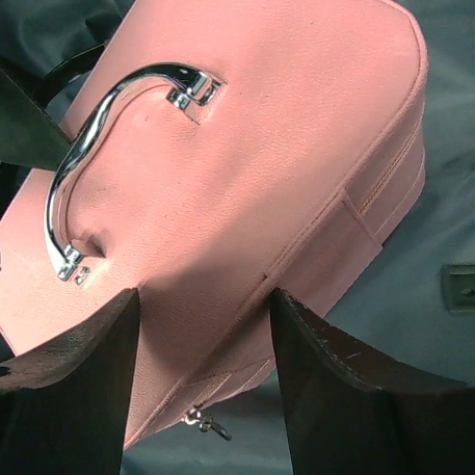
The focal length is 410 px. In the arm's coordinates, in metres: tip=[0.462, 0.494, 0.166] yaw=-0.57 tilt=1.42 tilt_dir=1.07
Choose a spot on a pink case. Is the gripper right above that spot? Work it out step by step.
Pink case: at (283, 187)
Where the gripper would land: (205, 298)
Error right in the image ≈ 0.038 m
Error up in the image ≈ 0.023 m
Image right, in the arm's axes = (cos(yaw), sin(yaw)) = (cos(-0.57), sin(-0.57)) = (0.842, -0.540)
Image up, in the arm's axes = (-sin(yaw), cos(yaw)) = (0.540, 0.842)
Move = error right × image right + error up × image up = 0.038 × (0.842, -0.540) + 0.023 × (0.540, 0.842) = (0.044, -0.001) m
Target = tip + move = (0.462, 0.494) + (0.044, -0.001) = (0.506, 0.493) m
Distance to move = √(0.044² + (-0.001)²) = 0.044 m
Lined up (within 0.02 m)? 0.044 ≥ 0.02, so no
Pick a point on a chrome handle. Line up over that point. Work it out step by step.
Chrome handle: at (195, 85)
Where the gripper would land: (205, 298)
Error right in the image ≈ 0.017 m (measured parallel to the ground, though from here the point appears left of the landing spot)
Error up in the image ≈ 0.061 m
Image right, in the arm's axes = (cos(yaw), sin(yaw)) = (cos(-0.57), sin(-0.57)) = (0.842, -0.540)
Image up, in the arm's axes = (-sin(yaw), cos(yaw)) = (0.540, 0.842)
Move = error right × image right + error up × image up = 0.017 × (0.842, -0.540) + 0.061 × (0.540, 0.842) = (0.047, 0.042) m
Target = tip + move = (0.462, 0.494) + (0.047, 0.042) = (0.509, 0.536) m
Distance to move = √(0.047² + 0.042²) = 0.063 m
Lined up before the move (within 0.02 m)? 0.063 ≥ 0.02, so no
